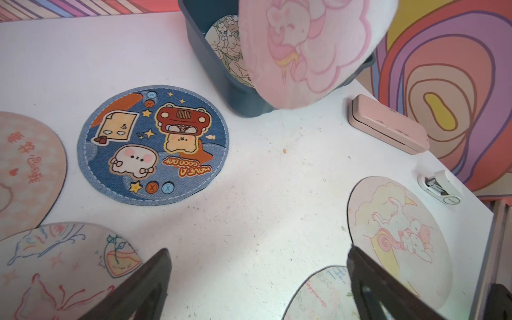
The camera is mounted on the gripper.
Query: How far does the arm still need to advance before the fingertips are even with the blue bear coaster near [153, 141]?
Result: Something like 6.3 in.
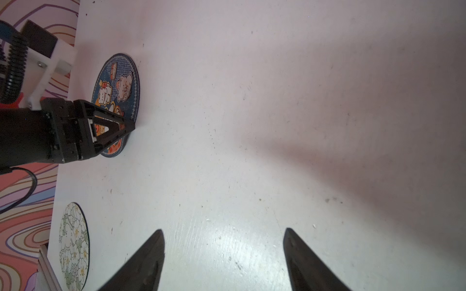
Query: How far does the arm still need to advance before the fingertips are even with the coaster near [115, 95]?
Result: Something like 10.0 in.
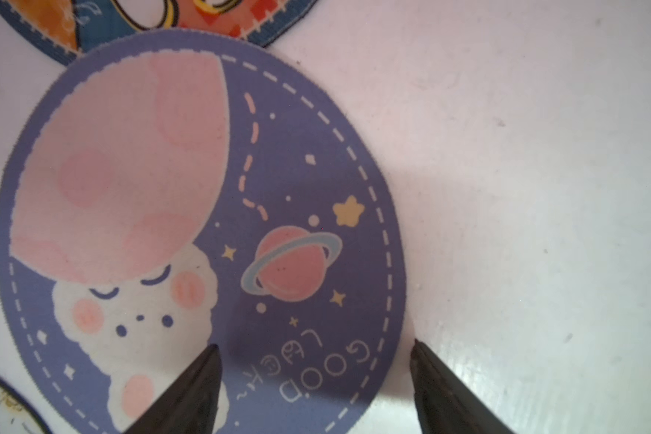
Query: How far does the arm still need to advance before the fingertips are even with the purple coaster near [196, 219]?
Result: Something like 1.1 in.
